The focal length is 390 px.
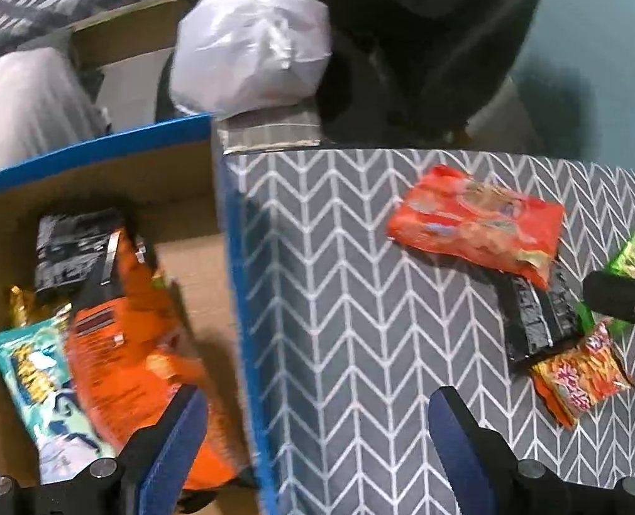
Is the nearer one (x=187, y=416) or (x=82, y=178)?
(x=187, y=416)

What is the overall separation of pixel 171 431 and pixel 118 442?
0.339 feet

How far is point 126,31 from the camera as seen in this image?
44.49 inches

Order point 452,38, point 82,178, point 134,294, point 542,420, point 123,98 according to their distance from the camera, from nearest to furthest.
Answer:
1. point 134,294
2. point 82,178
3. point 542,420
4. point 452,38
5. point 123,98

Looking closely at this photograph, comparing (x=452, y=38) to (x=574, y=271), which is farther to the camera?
(x=452, y=38)

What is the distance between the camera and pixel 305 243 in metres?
0.319

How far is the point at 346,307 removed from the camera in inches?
11.95

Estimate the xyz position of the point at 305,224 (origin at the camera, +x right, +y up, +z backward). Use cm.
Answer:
(-1.0, 2.8, -32.4)

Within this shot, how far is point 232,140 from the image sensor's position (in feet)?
1.798

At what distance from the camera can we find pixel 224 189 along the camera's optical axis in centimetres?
21.1

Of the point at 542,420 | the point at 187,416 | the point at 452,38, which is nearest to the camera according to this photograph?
the point at 187,416

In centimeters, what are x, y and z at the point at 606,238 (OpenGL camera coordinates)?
(31.9, 2.9, -34.0)

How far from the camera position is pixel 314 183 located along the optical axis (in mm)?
336

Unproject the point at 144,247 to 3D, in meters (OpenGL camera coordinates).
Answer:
(-0.144, 0.010, -0.300)

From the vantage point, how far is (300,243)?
0.318 meters

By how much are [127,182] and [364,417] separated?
0.258 meters

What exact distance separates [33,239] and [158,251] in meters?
0.139

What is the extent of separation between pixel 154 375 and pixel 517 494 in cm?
17.4

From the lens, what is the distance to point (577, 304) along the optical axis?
274 mm

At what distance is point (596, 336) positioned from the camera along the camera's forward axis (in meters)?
0.254

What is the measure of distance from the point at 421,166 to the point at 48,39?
1390mm

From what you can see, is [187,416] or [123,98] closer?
[187,416]

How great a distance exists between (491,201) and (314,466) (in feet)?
0.850
